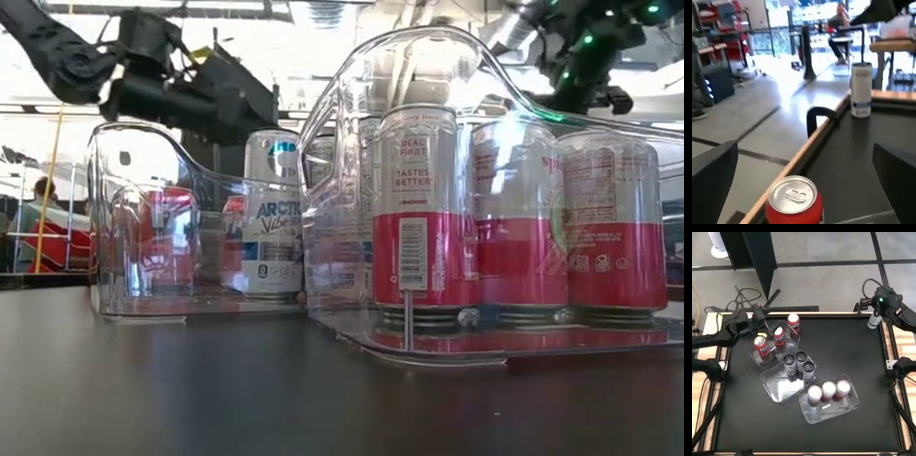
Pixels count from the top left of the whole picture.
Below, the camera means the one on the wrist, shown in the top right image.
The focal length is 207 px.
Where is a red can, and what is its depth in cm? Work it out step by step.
Pixel: (793, 202)
Edge pixels: (765, 201), (823, 201)
Span in pixels = 823 - 765 = 58 px
Real span: about 6.3 cm
Distance from the camera = focal length * real span / span in pixels = 207 * 6.3 / 58 = 22.5 cm
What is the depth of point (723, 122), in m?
2.567
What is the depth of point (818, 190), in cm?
38.8
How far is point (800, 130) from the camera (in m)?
2.169
